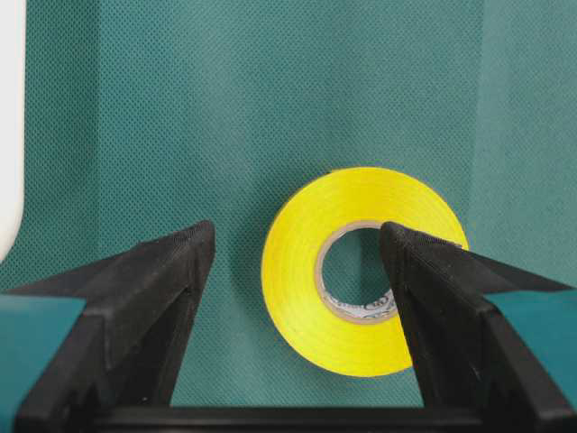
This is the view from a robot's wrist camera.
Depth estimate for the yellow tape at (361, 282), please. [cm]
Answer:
About 22.4 cm.
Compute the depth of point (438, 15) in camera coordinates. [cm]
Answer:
About 21.8 cm.
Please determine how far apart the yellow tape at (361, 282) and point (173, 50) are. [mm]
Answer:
About 114 mm.
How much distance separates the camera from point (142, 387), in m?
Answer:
About 0.122 m.
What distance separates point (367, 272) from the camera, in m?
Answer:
About 0.224 m.
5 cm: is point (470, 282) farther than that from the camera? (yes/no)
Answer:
Yes.
